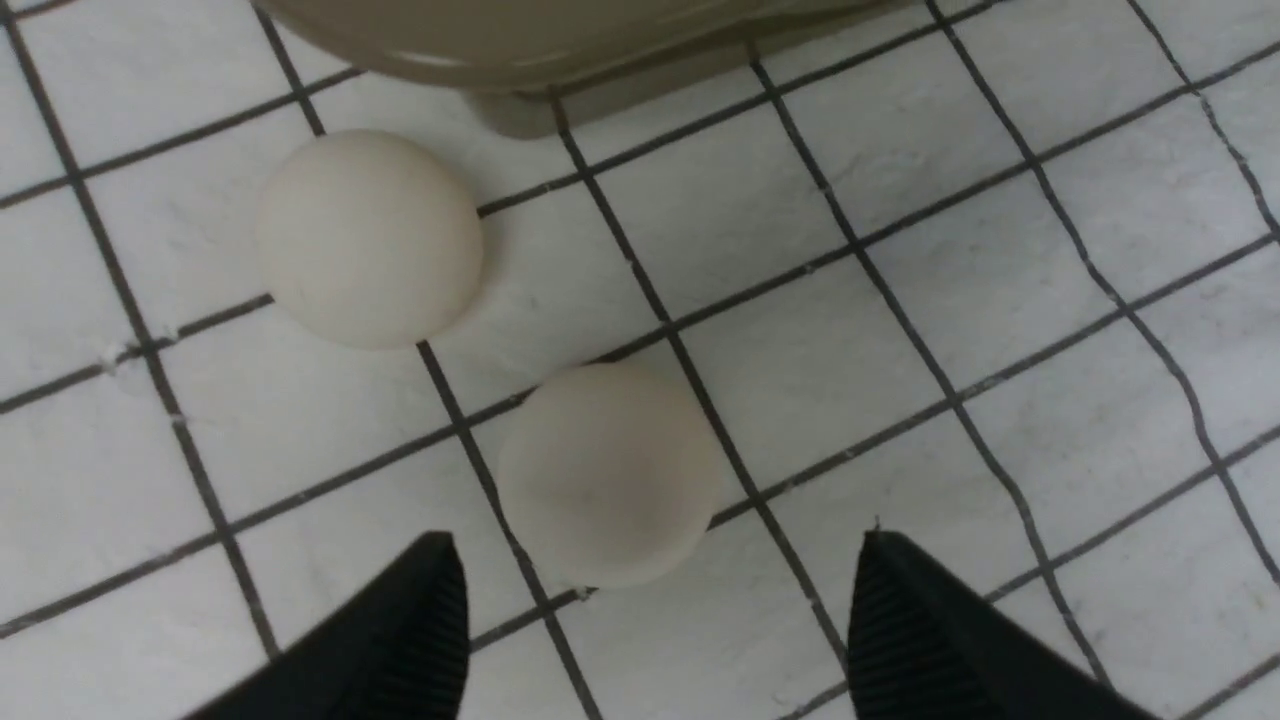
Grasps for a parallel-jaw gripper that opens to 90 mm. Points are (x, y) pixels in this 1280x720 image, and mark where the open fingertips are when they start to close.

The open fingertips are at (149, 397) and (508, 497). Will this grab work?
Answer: No

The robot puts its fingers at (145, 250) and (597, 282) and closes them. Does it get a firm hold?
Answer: Yes

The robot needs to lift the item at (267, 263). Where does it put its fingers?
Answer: [[172, 246], [575, 268]]

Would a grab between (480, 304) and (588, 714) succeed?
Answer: No

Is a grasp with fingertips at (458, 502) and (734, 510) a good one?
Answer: Yes

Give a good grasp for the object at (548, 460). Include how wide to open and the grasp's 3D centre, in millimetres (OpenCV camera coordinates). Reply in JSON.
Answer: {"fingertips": [[465, 399], [739, 571]], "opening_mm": 63, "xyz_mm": [-8, 22, 176]}

